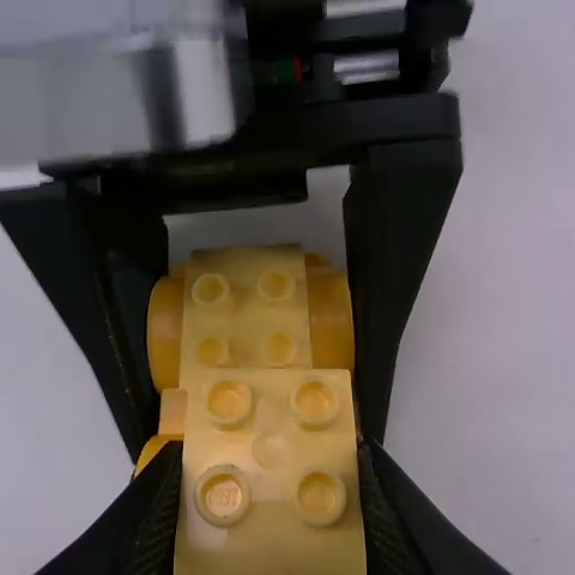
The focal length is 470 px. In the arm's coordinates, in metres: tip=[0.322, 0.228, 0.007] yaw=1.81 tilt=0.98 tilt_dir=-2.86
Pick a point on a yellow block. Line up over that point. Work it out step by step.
Yellow block: at (271, 502)
Spot straight below the gripper: (269, 465)
Offset right in the picture ≈ 0.001 m
Offset up in the picture ≈ -0.008 m
Picture right, in the arm's axes = (cos(yaw), sin(yaw)) = (cos(1.81), sin(1.81)) = (-0.237, 0.972)
Picture up, in the arm's axes = (-sin(yaw), cos(yaw)) = (-0.972, -0.237)
Move = offset right · picture right + offset up · picture up = 0.001 · (-0.237, 0.972) + (-0.008) · (-0.972, -0.237) = (0.008, 0.003) m
Goal = tip + move = (0.322, 0.228) + (0.008, 0.003) = (0.330, 0.231) m
Distance to move = √(0.008² + 0.003²) = 0.009 m
Lined up already (within 0.02 m)? 0.009 < 0.02, so yes
